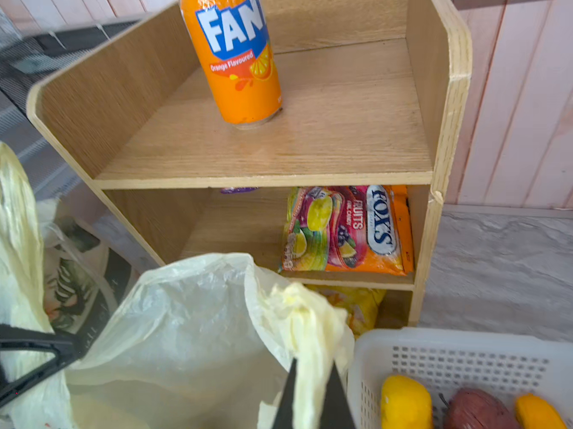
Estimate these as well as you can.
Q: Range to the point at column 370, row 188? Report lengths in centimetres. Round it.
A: 36 cm.
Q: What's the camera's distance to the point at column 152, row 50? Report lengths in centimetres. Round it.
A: 36 cm.
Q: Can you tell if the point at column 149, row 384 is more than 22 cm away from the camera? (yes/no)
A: Yes.
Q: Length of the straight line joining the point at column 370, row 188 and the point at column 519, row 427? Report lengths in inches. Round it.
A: 11 in.
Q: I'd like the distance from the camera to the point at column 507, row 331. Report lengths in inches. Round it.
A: 16 in.
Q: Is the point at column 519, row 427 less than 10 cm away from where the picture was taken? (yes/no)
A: No.
